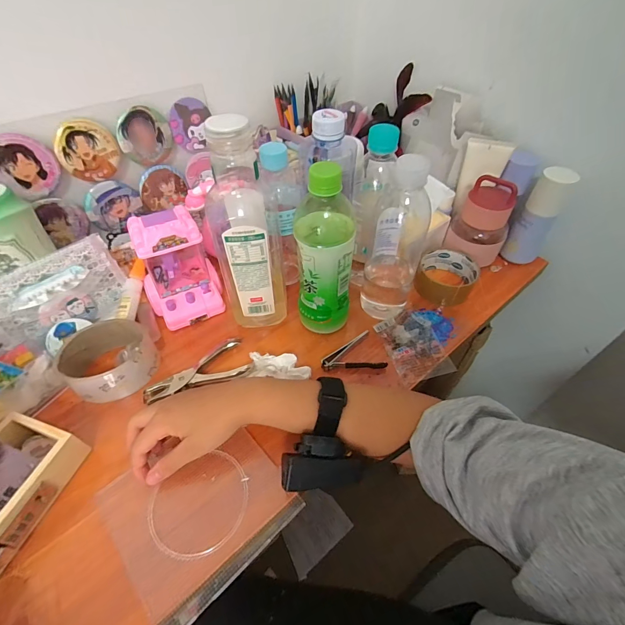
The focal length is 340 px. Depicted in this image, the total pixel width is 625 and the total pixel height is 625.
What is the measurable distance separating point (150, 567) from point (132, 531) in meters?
0.034

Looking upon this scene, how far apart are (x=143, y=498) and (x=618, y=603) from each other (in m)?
0.342

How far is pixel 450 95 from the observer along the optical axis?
47.4cm

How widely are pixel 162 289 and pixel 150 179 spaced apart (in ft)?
0.569

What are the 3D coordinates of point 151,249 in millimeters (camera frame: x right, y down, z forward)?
(-187, -73, 389)

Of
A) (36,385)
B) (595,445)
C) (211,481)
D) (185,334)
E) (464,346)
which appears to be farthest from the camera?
(464,346)

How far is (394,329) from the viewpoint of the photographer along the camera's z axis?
0.436m

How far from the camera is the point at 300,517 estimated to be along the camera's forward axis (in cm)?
90.3

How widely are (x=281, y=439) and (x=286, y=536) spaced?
2.254ft

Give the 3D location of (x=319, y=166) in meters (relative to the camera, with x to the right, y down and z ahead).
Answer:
(0.007, -0.133, 0.304)

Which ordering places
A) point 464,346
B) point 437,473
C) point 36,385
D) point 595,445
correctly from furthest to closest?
point 464,346 > point 36,385 > point 437,473 > point 595,445

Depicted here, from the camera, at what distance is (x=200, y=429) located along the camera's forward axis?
31.1cm

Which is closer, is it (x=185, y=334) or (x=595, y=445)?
(x=595, y=445)

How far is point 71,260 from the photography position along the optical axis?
1.306 feet

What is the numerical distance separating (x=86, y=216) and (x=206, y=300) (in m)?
0.203

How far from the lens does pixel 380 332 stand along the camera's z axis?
17.77 inches

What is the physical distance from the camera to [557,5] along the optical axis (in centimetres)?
38.8

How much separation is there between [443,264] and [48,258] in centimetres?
51.8

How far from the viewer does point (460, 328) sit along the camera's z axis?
44.6 centimetres

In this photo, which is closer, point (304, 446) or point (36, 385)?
point (304, 446)

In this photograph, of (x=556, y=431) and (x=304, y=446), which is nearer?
(x=556, y=431)

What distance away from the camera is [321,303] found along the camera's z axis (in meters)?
0.405

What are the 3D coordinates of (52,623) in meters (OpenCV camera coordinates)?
(-0.202, 0.242, 0.264)
